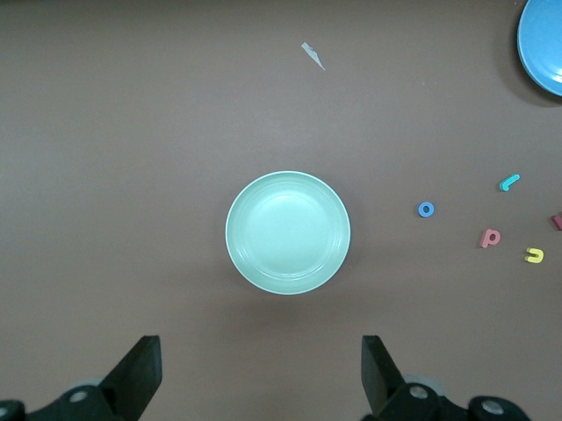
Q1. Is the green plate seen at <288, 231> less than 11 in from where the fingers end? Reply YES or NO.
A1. NO

